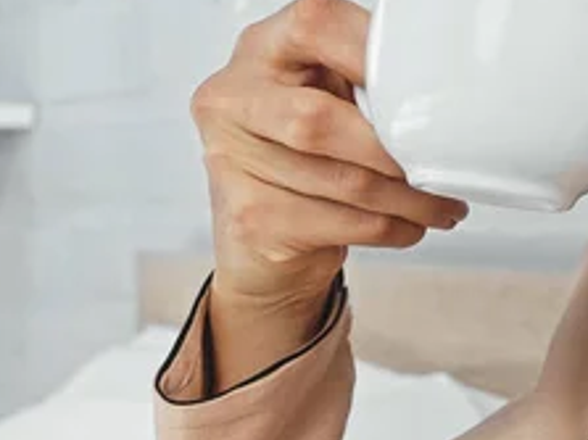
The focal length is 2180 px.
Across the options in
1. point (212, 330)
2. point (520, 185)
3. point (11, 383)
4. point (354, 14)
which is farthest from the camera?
point (11, 383)

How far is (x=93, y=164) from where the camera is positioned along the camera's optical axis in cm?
225

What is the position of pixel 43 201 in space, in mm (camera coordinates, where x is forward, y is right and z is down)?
(2380, -271, -20)

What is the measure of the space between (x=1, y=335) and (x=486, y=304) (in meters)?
1.13

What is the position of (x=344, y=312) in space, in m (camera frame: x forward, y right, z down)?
(1.04, 0.02, 0.04)

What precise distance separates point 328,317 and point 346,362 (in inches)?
1.4

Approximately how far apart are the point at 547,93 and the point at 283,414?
1.17ft

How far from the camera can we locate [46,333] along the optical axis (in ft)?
7.82

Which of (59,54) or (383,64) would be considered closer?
(383,64)

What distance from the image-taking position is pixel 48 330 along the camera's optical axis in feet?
7.80

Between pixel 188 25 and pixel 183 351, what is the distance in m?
1.05

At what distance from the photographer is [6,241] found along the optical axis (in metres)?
2.49

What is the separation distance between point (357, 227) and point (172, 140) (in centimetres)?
119

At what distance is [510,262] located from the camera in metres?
1.58

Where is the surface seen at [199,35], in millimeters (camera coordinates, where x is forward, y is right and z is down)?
(2029, -87, -171)

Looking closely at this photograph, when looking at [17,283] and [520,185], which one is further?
[17,283]

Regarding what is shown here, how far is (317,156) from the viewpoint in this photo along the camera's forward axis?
90 cm

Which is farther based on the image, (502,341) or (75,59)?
(75,59)

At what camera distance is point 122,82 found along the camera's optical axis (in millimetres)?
2183

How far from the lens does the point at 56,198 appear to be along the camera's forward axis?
2.34 m

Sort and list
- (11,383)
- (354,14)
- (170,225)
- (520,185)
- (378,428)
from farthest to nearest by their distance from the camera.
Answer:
(11,383) → (170,225) → (378,428) → (354,14) → (520,185)

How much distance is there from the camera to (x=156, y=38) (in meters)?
2.12

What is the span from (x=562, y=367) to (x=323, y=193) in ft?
0.57
